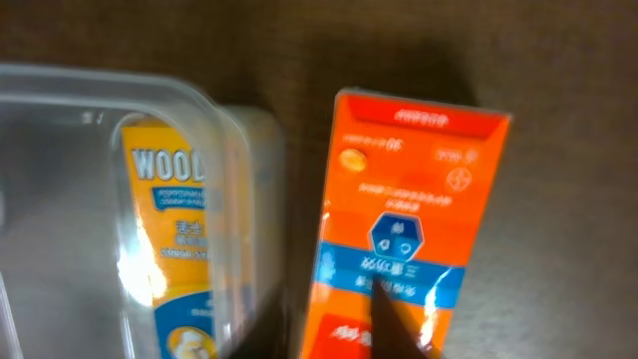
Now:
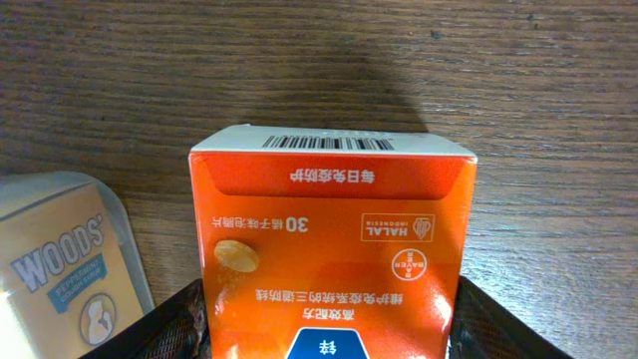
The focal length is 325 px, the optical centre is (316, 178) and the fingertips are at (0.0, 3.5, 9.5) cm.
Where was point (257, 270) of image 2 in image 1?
[364, 170]
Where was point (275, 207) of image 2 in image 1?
[383, 132]
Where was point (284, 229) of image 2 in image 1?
[386, 146]
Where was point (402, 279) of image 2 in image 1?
[453, 187]
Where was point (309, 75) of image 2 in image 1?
[406, 61]
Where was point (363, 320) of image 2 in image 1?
[424, 211]
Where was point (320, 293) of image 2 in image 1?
[400, 190]
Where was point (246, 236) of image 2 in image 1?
[362, 148]
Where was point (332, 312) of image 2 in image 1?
[405, 203]
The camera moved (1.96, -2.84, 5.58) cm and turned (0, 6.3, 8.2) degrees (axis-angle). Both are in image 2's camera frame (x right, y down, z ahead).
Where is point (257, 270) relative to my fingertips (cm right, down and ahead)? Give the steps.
In image 1: (364, 170)
Lens distortion: small
With the camera's turn undone = (364, 170) rotated by (0, -6.3, -8.2) degrees = (326, 166)
Shift in y = 166 - 270 = -104 px
Pixels from centre = 166 - 178 = -12 px
Depth = (focal length * move down - pixels from centre * move ahead) / shift = (325 * (-2.84) - (-12) * 5.58) / (-104) = (-923 - (-66.96)) / (-104) = -856.04 / (-104) = 8.2 cm
Right of the camera = (x - centre x) * depth / focal length = (257 - 316) * 8.2 / 325 = -1.5 cm
Down from the camera = (y - centre y) * depth / focal length = (270 - 178) * 8.2 / 325 = 2.3 cm
Offset = (right, down, depth) - fingertips = (-1.5, 2.3, 8.2) - (0.0, 3.5, 9.5) = (-1.5, -1.2, -1.3) cm
Between the fingers? maybe
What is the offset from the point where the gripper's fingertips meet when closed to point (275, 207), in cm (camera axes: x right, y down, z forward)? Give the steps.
In image 1: (383, 132)
Lens distortion: small
With the camera's turn undone = (383, 132) rotated by (0, -6.3, -8.2) degrees = (339, 126)
Shift in y = 126 - 207 = -81 px
Pixels from centre = 126 - 178 = -52 px
Depth = (focal length * move down - pixels from centre * move ahead) / shift = (325 * (-2.84) - (-52) * 5.58) / (-81) = (-923 - (-290.16)) / (-81) = -632.84 / (-81) = 7.8 cm
Right of the camera = (x - centre x) * depth / focal length = (275 - 316) * 7.8 / 325 = -1.0 cm
Down from the camera = (y - centre y) * depth / focal length = (207 - 178) * 7.8 / 325 = 0.7 cm
Offset = (right, down, depth) - fingertips = (-1.0, 0.7, 7.8) - (0.0, 3.5, 9.5) = (-1.0, -2.8, -1.7) cm
Between the fingers? no
